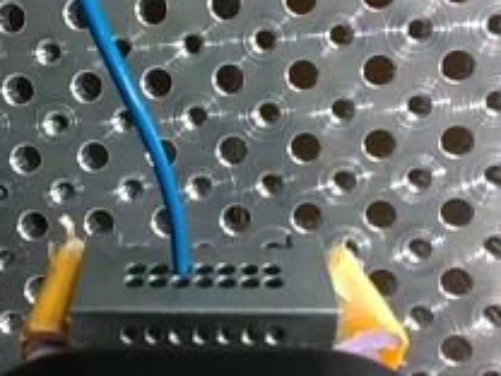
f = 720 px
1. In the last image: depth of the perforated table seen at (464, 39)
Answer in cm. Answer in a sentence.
The depth is 19.4cm.
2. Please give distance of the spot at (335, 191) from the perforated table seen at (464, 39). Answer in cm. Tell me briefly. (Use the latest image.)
Close to 5.2cm.
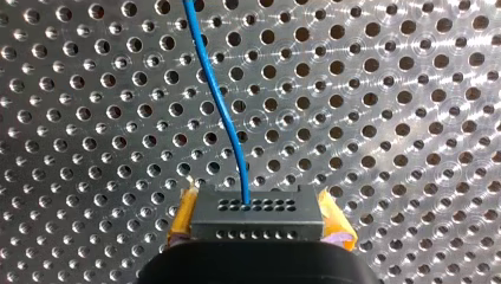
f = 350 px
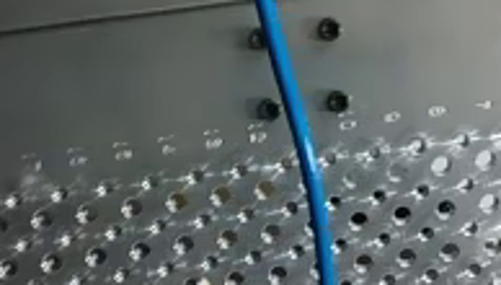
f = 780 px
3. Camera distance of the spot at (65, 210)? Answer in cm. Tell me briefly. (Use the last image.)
Roughly 35.9cm.
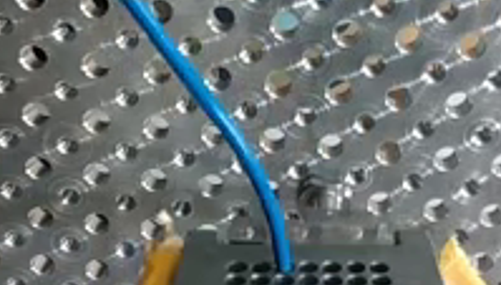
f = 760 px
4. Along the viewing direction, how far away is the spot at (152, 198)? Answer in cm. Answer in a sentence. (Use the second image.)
That's 24.4cm.
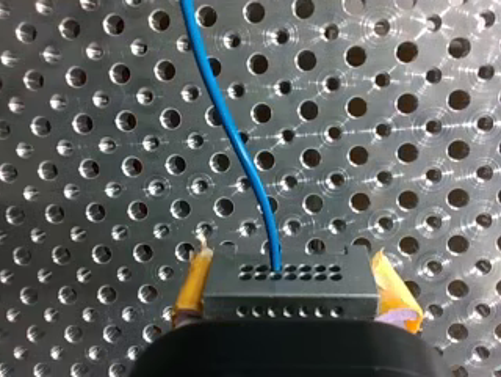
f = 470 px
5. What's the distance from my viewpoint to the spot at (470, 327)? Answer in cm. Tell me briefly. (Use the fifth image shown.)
Around 20.0cm.
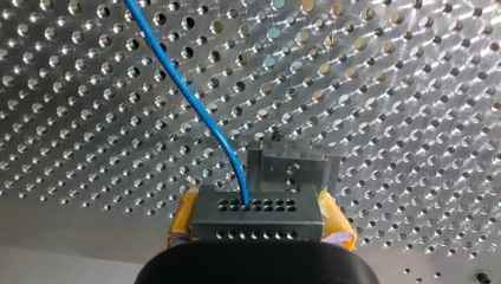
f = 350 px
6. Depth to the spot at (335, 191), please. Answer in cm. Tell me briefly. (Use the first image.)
20.5cm or so.
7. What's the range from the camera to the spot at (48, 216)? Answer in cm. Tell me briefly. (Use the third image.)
About 36.3cm from the camera.
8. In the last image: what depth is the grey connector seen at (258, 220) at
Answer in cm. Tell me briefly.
Depth: 11.0cm.
